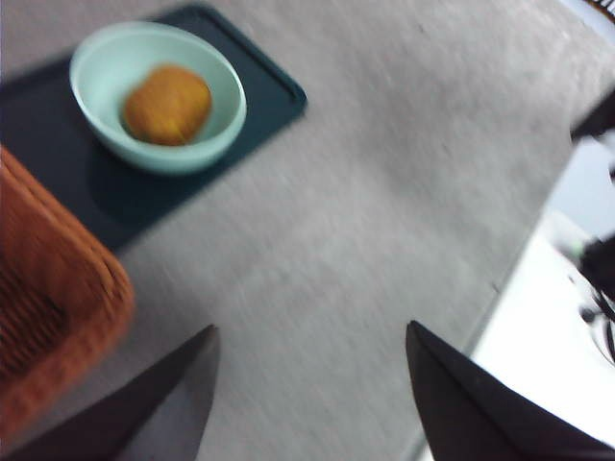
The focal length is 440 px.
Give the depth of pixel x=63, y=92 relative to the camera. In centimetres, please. 36.1
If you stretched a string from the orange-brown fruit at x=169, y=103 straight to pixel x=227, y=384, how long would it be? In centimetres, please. 21.2
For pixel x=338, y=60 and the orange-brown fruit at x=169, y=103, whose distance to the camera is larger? pixel x=338, y=60
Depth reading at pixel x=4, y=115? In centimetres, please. 33.3
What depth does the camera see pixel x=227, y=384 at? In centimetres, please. 30.0
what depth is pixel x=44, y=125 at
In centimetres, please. 34.1
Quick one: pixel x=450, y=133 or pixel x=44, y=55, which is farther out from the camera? pixel x=450, y=133
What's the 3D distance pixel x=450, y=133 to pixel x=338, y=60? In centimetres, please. 15.3
